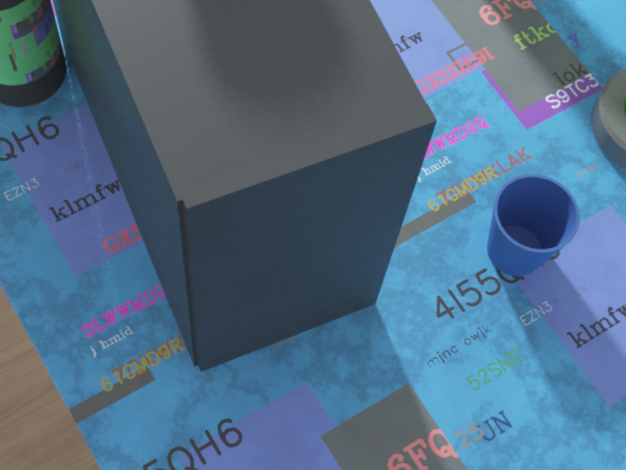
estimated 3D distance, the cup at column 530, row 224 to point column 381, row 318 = 176 millimeters
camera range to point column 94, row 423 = 941 millimeters
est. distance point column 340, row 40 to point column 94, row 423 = 423 millimeters
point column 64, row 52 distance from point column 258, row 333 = 380 millimeters
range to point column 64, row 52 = 1100 millimeters
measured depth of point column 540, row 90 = 1122 millimeters
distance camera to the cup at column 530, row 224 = 1039 millimeters
